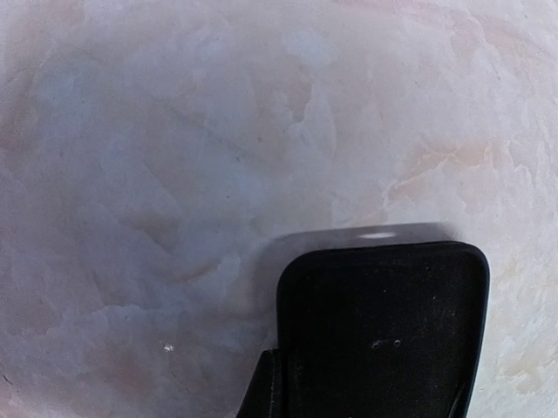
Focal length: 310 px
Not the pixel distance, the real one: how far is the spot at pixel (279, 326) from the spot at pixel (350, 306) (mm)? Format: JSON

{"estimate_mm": 24}

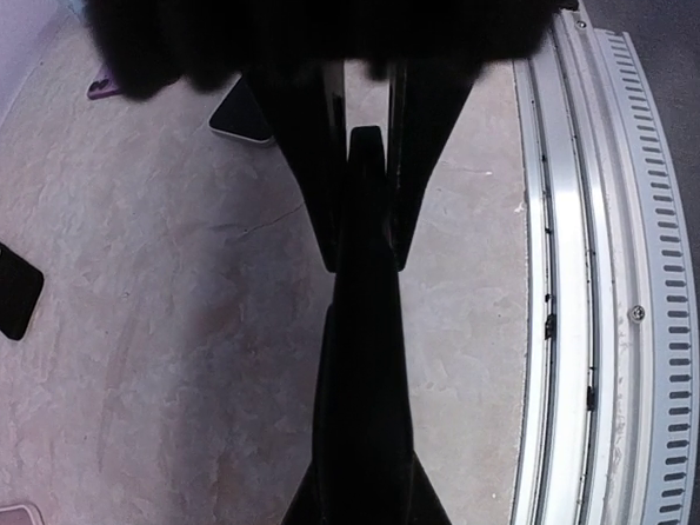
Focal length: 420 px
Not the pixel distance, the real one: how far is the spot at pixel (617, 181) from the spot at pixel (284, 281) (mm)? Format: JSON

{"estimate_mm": 252}

